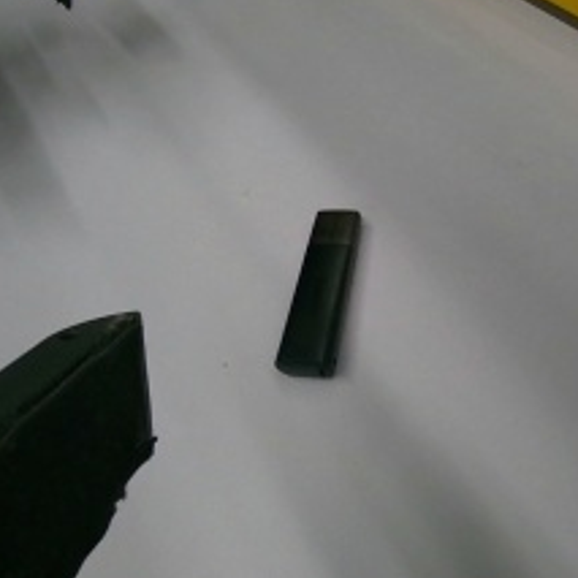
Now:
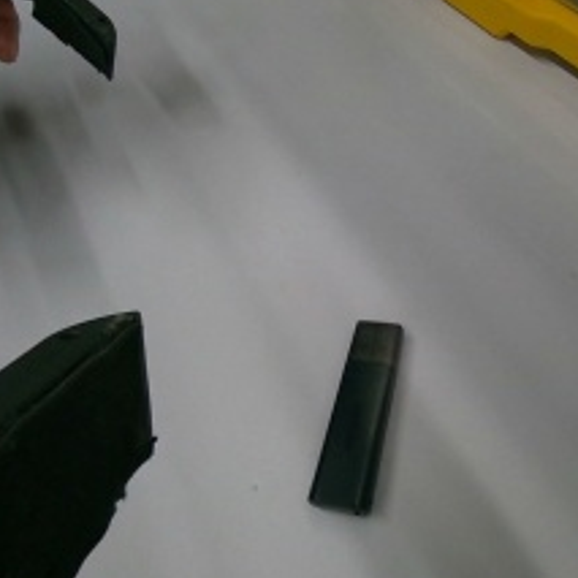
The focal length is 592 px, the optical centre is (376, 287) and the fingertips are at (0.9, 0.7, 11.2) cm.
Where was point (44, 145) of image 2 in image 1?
[6, 88]
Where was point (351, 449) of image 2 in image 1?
[314, 315]
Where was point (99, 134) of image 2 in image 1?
[61, 75]
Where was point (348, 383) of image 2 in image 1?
[310, 263]
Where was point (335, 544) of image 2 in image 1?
[302, 403]
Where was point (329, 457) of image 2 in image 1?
[295, 323]
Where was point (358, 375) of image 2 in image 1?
[320, 255]
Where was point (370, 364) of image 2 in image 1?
[330, 246]
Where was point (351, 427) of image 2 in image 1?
[314, 298]
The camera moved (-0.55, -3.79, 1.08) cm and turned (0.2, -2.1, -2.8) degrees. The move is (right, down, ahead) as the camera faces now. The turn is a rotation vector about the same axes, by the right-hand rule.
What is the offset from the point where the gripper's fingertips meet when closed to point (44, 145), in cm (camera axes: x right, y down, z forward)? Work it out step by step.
Match in image 1: (6, 88)
Lens distortion: small
With the camera's turn undone = (6, 88) rotated by (-0.2, 2.1, 2.8) degrees = (46, 78)
Parallax in y = 78 - 145 = -67 px
Pixels from centre = 78 - 287 = -209 px
Depth = (focal length * move down - pixels from centre * move ahead) / parallax = (592 * (-3.79) - (-209) * 1.08) / (-67) = (-2243.68 - (-225.72)) / (-67) = -2017.96 / (-67) = 30.1 cm
Right of the camera = (x - centre x) * depth / focal length = (44 - 376) * 30.1 / 592 = -16.9 cm
Down from the camera = (y - centre y) * depth / focal length = (145 - 287) * 30.1 / 592 = -7.2 cm
Offset = (right, down, depth) - fingertips = (-16.9, -7.2, 30.1) - (0.9, 0.7, 11.2) = (-17.8, -7.9, 18.9) cm
Is that point where the fingertips would close? no
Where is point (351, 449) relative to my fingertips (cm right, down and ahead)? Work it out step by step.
Match in image 1: (314, 315)
Lens distortion: small
With the camera's turn undone = (314, 315) rotated by (-0.2, 2.1, 2.8) degrees = (335, 314)
Parallax in y = 314 - 449 = -135 px
Pixels from centre = 314 - 287 = 27 px
Depth = (focal length * move down - pixels from centre * move ahead) / parallax = (592 * (-3.79) - 27 * 1.08) / (-135) = (-2243.68 - 29.16) / (-135) = -2272.84 / (-135) = 16.8 cm
Right of the camera = (x - centre x) * depth / focal length = (351 - 376) * 16.8 / 592 = -0.7 cm
Down from the camera = (y - centre y) * depth / focal length = (449 - 287) * 16.8 / 592 = 4.6 cm
Offset = (right, down, depth) - fingertips = (-0.7, 4.6, 16.8) - (0.9, 0.7, 11.2) = (-1.6, 3.9, 5.6) cm
Is that point where the fingertips would close? no
